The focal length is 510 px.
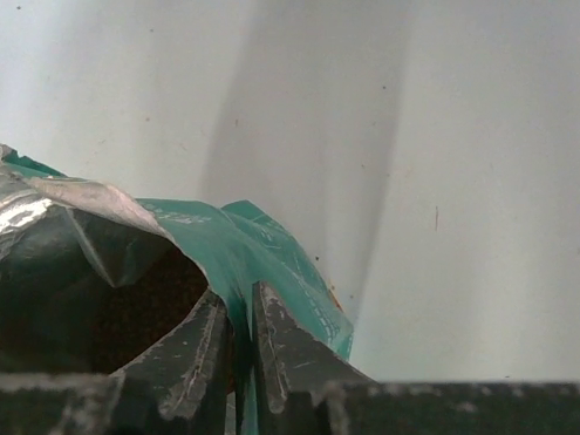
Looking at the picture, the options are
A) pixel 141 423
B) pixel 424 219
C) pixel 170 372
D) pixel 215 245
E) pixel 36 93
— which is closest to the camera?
pixel 141 423

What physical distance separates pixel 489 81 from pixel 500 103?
30mm

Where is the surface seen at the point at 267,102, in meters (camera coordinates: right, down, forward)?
(-0.027, -0.132, 0.585)

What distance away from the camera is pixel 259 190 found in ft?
1.805

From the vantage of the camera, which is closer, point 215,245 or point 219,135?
point 215,245

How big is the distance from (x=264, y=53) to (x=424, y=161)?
22.7 centimetres

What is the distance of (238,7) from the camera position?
63.1cm

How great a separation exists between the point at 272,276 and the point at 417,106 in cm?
47.0

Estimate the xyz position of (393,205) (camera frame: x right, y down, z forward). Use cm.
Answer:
(10.7, -1.2, 54.3)

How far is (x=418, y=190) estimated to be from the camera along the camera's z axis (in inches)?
21.61

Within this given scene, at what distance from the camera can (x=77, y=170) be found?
560 millimetres

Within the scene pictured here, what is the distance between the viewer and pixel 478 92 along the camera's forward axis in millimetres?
587

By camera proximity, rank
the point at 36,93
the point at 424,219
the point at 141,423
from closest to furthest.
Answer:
the point at 141,423 → the point at 424,219 → the point at 36,93

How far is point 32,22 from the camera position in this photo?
24.75 inches

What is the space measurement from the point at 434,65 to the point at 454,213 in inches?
7.11

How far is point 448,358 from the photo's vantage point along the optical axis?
493mm

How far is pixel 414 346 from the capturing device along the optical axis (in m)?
0.496

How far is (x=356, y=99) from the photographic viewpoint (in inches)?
23.07

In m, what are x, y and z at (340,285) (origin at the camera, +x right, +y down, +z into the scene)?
(0.050, 0.069, 0.515)

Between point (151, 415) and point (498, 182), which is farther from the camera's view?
point (498, 182)

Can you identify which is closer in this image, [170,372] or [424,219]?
[170,372]

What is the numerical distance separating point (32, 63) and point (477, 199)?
1.802 feet

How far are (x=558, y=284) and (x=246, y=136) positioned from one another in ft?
1.161
